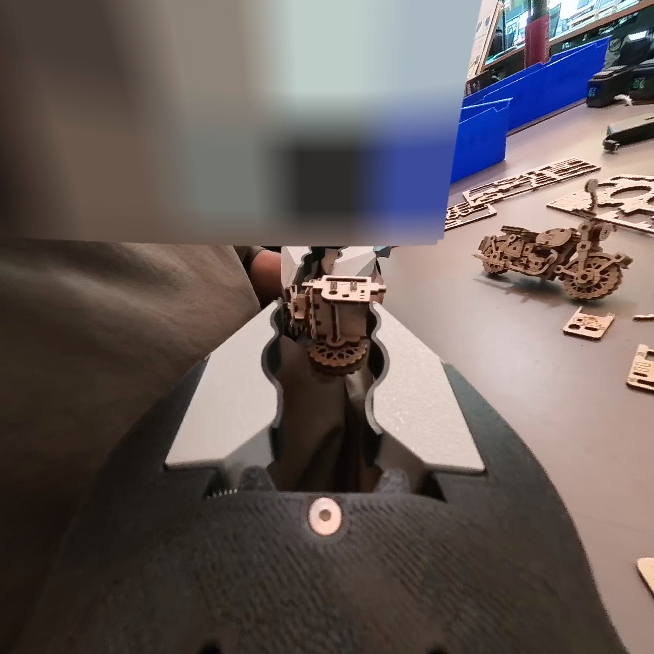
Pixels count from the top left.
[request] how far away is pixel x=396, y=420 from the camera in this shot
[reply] 72 mm
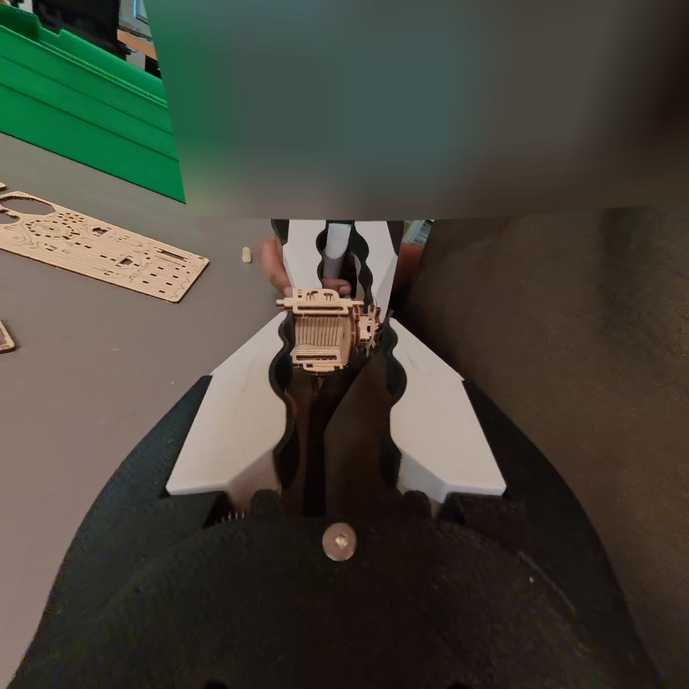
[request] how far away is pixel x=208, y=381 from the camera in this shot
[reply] 91 mm
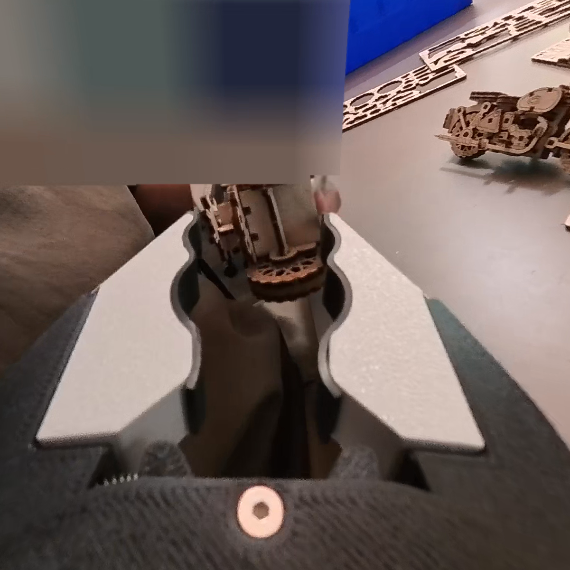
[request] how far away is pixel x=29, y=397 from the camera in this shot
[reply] 68 mm
